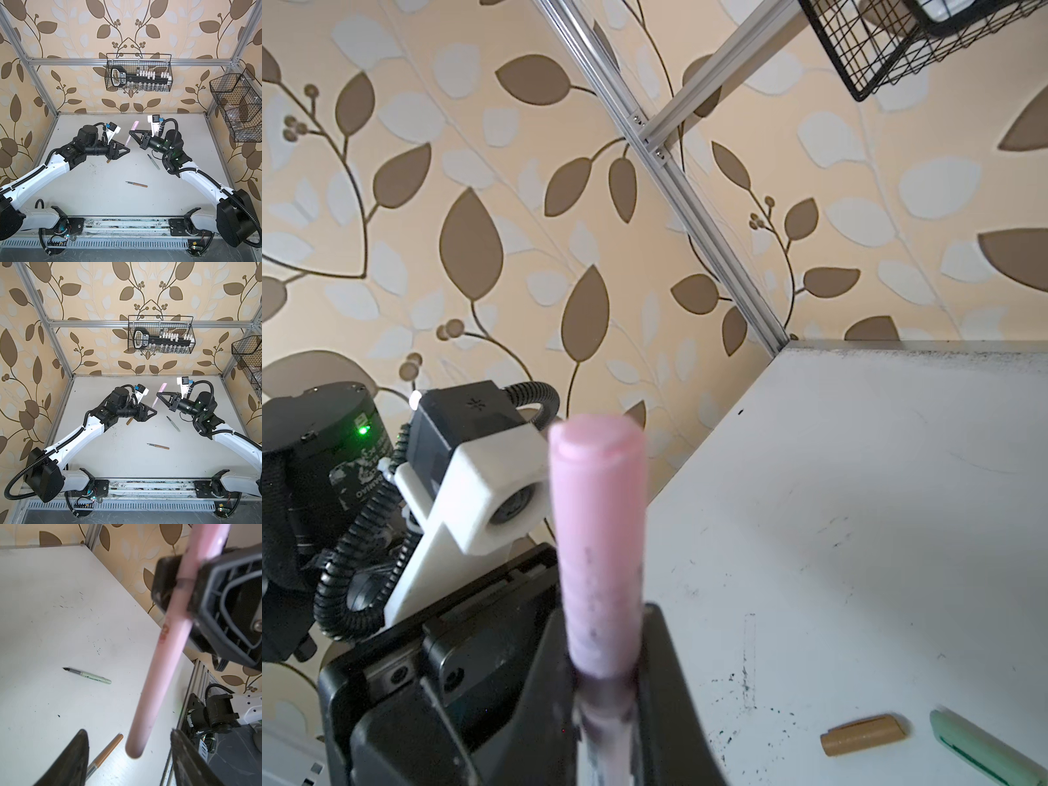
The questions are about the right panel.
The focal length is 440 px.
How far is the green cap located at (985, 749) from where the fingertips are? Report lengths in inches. 13.4 in
